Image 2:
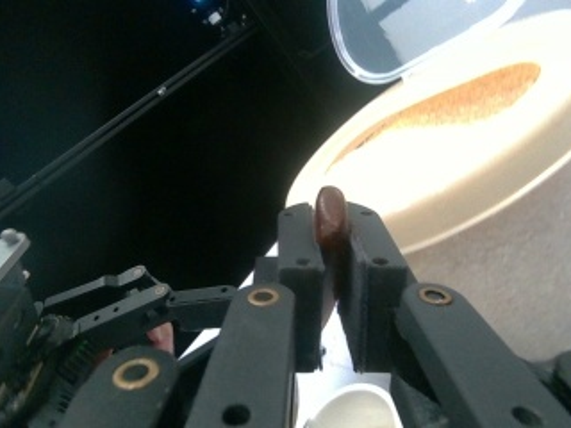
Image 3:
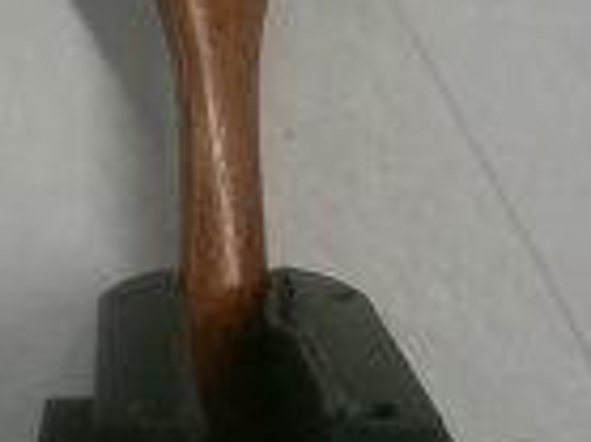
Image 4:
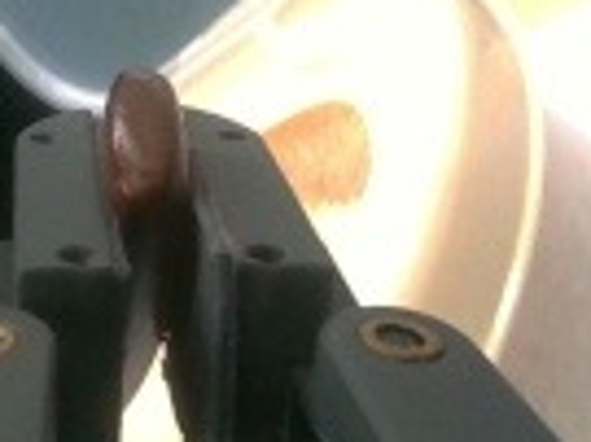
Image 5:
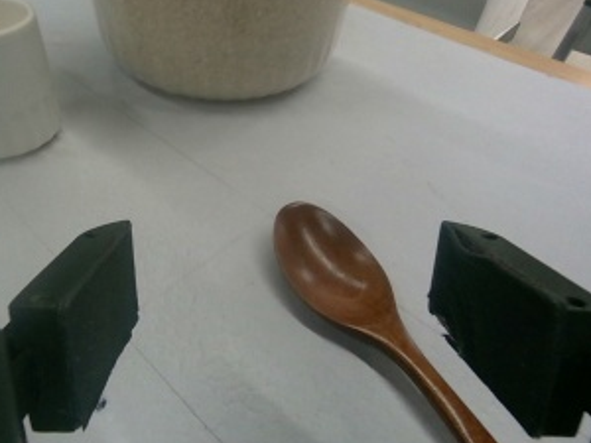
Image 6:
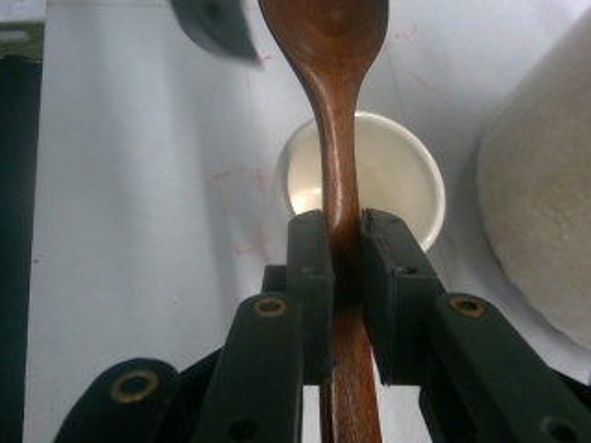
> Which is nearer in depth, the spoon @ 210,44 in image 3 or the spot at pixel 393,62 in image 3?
the spoon @ 210,44 in image 3
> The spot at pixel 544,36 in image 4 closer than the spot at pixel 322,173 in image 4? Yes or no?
no
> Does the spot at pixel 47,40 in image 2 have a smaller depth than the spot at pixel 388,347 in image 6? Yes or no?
no
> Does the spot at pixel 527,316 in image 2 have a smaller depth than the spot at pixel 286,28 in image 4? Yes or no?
yes
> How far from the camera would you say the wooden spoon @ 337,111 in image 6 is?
0.097 meters
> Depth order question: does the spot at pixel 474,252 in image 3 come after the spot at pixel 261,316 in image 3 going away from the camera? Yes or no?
yes
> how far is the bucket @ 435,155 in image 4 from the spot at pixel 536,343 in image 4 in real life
0.042 meters
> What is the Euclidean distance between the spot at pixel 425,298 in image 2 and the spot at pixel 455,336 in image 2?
0.010 meters
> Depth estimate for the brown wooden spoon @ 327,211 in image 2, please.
0.094 meters
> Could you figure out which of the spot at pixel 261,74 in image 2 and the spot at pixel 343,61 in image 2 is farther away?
the spot at pixel 261,74 in image 2
